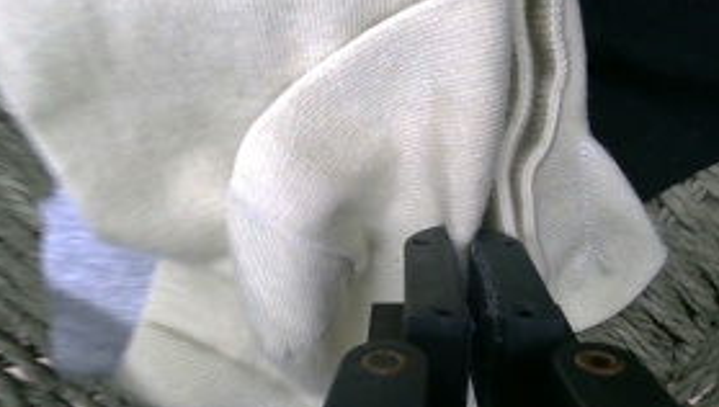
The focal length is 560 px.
Is the camera more than 0.3 metres away from the spot at pixel (697, 222)? Format: JSON
Answer:
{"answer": false}
Do you see a black garment anywhere? Format: JSON
Answer:
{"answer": true}
what depth is the spot at pixel (233, 392) at
Answer in m. Format: JSON
Answer:
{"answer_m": 0.131}
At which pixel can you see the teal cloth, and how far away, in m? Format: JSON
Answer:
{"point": null, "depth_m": null}
